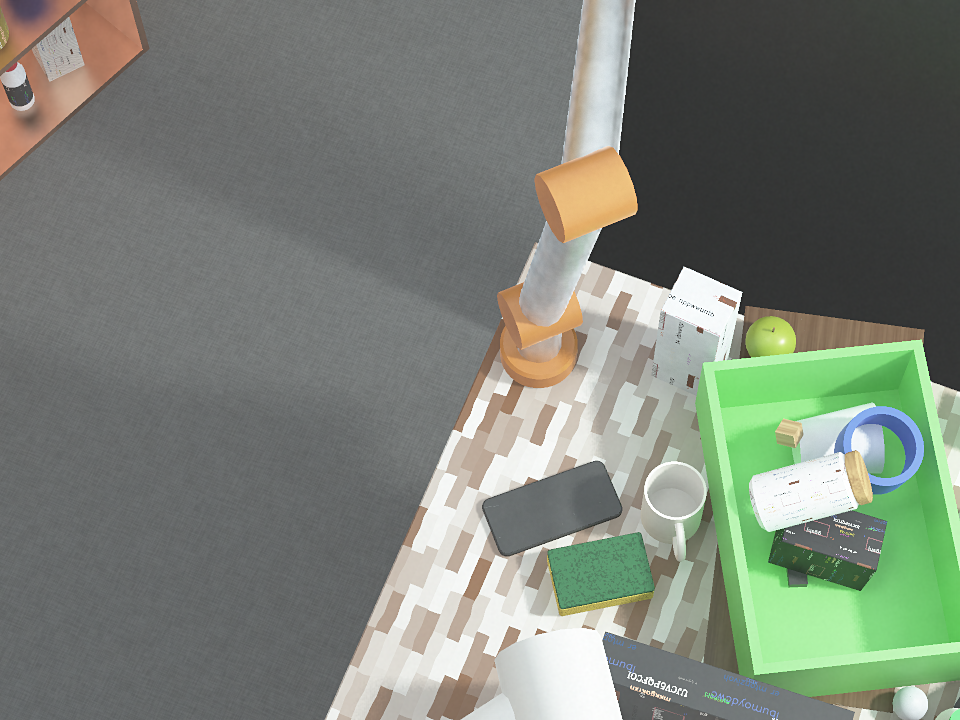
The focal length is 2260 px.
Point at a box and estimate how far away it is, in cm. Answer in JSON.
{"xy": [832, 548], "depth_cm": 259.8}
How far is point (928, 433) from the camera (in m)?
2.629
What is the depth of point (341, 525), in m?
3.677
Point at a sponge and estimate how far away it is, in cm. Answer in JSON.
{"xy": [600, 574], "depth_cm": 264.2}
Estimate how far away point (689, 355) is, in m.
2.678
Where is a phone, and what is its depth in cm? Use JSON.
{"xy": [552, 508], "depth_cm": 270.3}
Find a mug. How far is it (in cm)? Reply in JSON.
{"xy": [673, 504], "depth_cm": 270.8}
